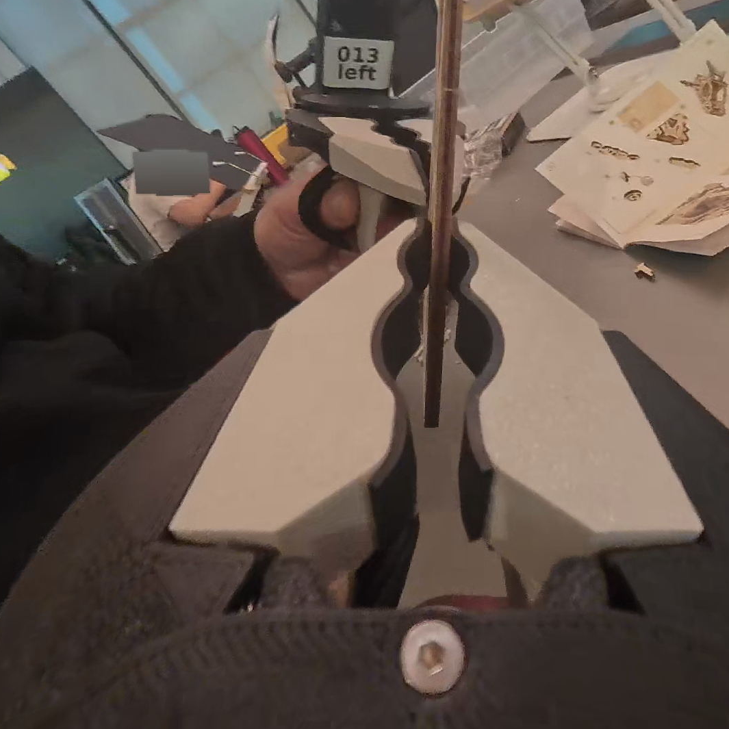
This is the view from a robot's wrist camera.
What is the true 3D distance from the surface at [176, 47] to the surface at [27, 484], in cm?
561.7
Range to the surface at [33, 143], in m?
3.497
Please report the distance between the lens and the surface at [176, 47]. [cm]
481.8
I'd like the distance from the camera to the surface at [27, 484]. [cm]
26.3
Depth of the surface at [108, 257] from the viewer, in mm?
2311
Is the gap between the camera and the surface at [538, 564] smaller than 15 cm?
Yep.
